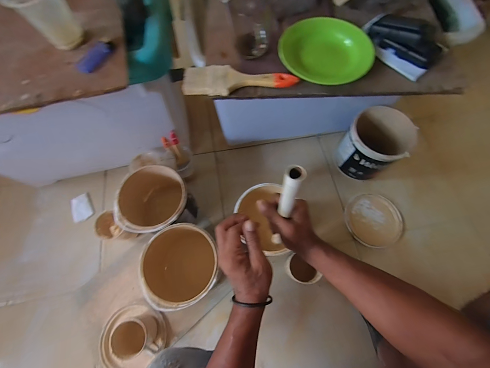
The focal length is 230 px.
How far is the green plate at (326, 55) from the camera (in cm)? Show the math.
Edge pixels: (277, 52), (375, 52)
True span across the line of sight: about 18.8 cm
Span in pixels = 375 - 277 = 98 px
Depth = focal length * true span / span in pixels = 230 * 18.8 / 98 = 44.1 cm
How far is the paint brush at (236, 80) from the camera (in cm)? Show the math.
Edge pixels: (182, 80), (299, 80)
True span across the line of sight: about 21.6 cm
Span in pixels = 299 - 182 = 117 px
Depth = focal length * true span / span in pixels = 230 * 21.6 / 117 = 42.5 cm
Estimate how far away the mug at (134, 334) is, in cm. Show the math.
Edge pixels: (110, 336), (156, 336)
True span across the line of sight: about 11.9 cm
Span in pixels = 156 - 110 = 46 px
Depth = focal length * true span / span in pixels = 230 * 11.9 / 46 = 59.5 cm
